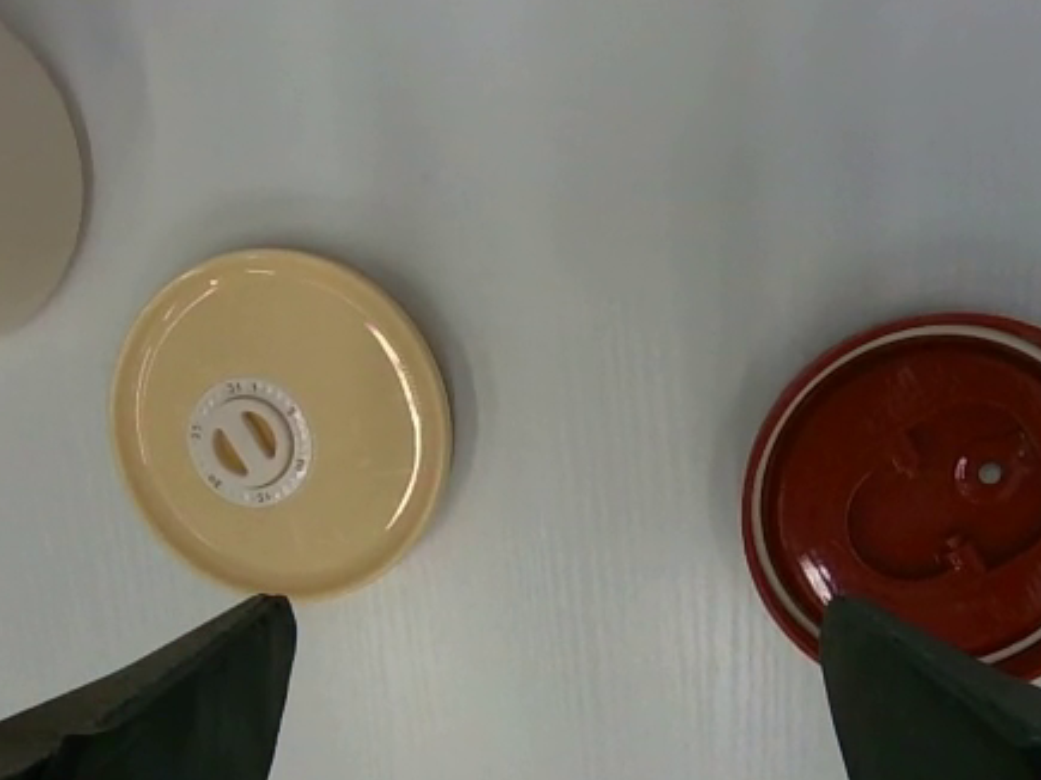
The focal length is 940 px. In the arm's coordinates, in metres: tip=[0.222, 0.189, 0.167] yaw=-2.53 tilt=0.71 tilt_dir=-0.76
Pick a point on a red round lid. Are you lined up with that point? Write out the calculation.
Red round lid: pixel (951, 474)
Going straight down, the gripper lands at: (642, 471)
Offset right in the picture ≈ 0.094 m
Offset up in the picture ≈ 0.001 m
Picture right, in the arm's axes = (cos(yaw), sin(yaw)) = (cos(-2.53), sin(-2.53)) = (-0.819, -0.574)
Picture up, in the arm's axes = (-sin(yaw), cos(yaw)) = (0.574, -0.819)
Move = offset right × picture right + offset up × picture up = 0.094 × (-0.819, -0.574) + 0.001 × (0.574, -0.819) = (-0.076, -0.055) m
New position = tip + move = (0.222, 0.189) + (-0.076, -0.055) = (0.146, 0.134) m
Length of the move = √((-0.076)² + (-0.055)²) = 0.094 m
Lined up (within 0.02 m)? 0.094 ≥ 0.02, so no
